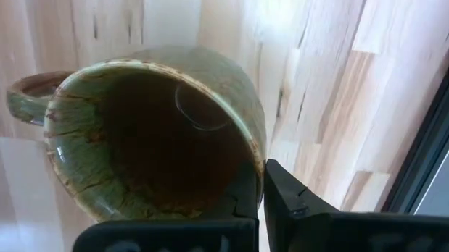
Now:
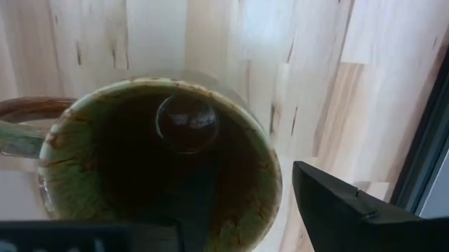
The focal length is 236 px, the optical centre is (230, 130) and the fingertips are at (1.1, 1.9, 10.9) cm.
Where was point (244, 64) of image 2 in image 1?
[256, 46]
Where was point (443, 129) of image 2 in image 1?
[447, 127]
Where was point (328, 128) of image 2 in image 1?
[334, 116]
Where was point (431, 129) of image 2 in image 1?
[435, 124]
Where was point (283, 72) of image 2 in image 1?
[293, 57]
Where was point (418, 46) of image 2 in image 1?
[430, 38]
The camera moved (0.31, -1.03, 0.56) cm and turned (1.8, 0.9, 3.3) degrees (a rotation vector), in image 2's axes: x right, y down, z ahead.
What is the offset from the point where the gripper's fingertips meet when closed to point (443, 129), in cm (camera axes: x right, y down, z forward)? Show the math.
In image 1: (447, 127)
Lens distortion: small, but the parallax is too slight for a reliable depth
Estimated depth ≈ 21.9 cm
Right of the camera ≈ 20.0 cm
Down from the camera ≈ 0.0 cm
From the fingertips = (right, down, depth) - fingertips = (20.0, 0.0, 21.9) - (1.1, 1.9, 10.9) = (18.9, -1.9, 11.0) cm
Would closing now pinch that exact spot? no
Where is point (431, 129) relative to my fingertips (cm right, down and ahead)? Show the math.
In image 1: (435, 124)
Lens distortion: small
With the camera's turn undone = (435, 124) rotated by (-1.8, -0.9, -3.3) degrees = (428, 120)
Disparity in y = 120 - 129 = -9 px, too small to triangulate
Estimated depth ≈ 22.4 cm
Right of the camera ≈ 19.3 cm
Down from the camera ≈ -0.1 cm
From the fingertips = (right, down, depth) - fingertips = (19.3, -0.1, 22.4) - (1.1, 1.9, 10.9) = (18.2, -2.0, 11.5) cm
Would closing now pinch that exact spot? no
